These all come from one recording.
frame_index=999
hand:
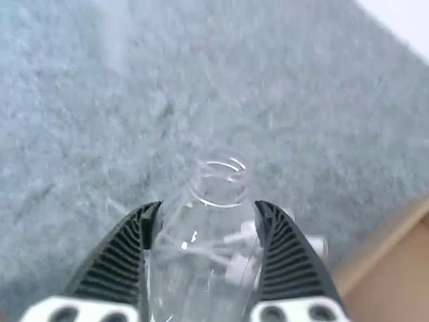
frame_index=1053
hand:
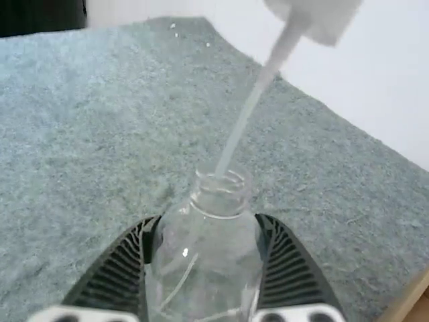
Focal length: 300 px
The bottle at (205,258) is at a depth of 12.4 cm.
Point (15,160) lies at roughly 29.7 cm from the camera.
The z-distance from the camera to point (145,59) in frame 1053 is 44.8 cm.
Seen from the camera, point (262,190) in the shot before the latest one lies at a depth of 27.8 cm.
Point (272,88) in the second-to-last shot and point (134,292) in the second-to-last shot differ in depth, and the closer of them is point (134,292) in the second-to-last shot.
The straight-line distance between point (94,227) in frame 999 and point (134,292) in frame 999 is 18.2 cm.
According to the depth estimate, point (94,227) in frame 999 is 24.5 cm from the camera.
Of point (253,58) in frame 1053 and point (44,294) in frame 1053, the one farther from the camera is point (253,58) in frame 1053.
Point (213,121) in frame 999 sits 30.3 cm from the camera.
